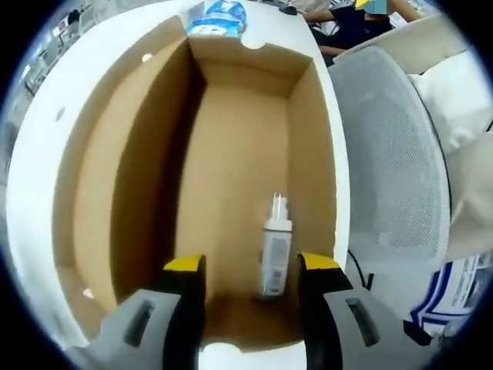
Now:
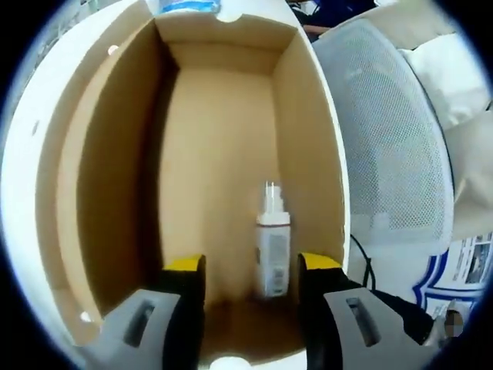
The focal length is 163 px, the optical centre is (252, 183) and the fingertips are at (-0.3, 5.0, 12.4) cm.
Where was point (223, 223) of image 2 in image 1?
[234, 225]
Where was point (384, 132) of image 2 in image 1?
[388, 154]
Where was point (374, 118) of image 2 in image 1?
[381, 141]
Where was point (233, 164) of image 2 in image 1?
[248, 175]
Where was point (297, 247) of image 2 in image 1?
[296, 251]
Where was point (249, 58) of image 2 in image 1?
[269, 81]
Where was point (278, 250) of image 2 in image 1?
[279, 252]
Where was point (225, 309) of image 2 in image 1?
[226, 303]
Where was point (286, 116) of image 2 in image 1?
[297, 136]
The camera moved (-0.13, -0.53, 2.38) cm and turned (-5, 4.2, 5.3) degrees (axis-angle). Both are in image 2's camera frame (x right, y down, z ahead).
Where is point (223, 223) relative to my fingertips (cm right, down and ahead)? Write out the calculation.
In image 1: (234, 225)
Lens distortion: small
Corrected for the turn = (234, 225) rotated by (5, -4.2, -5.3) degrees = (226, 212)
Disparity in y = 212 - 223 = -11 px
Pixels from centre = 212 - 183 = 29 px
Depth = (focal length × move down - pixels from centre × move ahead) / disparity = (163 × (-0.53) - 29 × 2.38) / (-11) = (-86.39 - 69.02) / (-11) = -155.41 / (-11) = 14.1 cm
Right of the camera = (x - centre x) × depth / focal length = (223 - 252) × 14.1 / 163 = -2.5 cm
Down from the camera = (y - centre y) × depth / focal length = (223 - 183) × 14.1 / 163 = 3.5 cm
Offset = (right, down, depth) - fingertips = (-2.5, 3.5, 14.1) - (-0.3, 5.0, 12.4) = (-2.2, -1.5, 1.7) cm
Between the fingers? no
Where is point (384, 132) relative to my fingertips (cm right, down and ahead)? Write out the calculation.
In image 1: (388, 154)
Lens distortion: large, but it mostly cancels out here
Corrected for the turn = (388, 154) rotated by (5, -4.2, -5.3) degrees = (368, 130)
Disparity in x = 368 - 384 = -16 px
Pixels from centre = 368 - 252 = 116 px
Depth = (focal length × move right - pixels from centre × move ahead) / disparity = (163 × (-0.13) - 116 × 2.38) / (-16) = (-21.19 - 276.08) / (-16) = -297.27 / (-16) = 18.6 cm
Right of the camera ≈ 21.0 cm
Down from the camera ≈ -8.2 cm
Offset = (right, down, depth) - fingertips = (21.0, -8.2, 18.6) - (-0.3, 5.0, 12.4) = (21.3, -13.2, 6.2) cm
Between the fingers? no
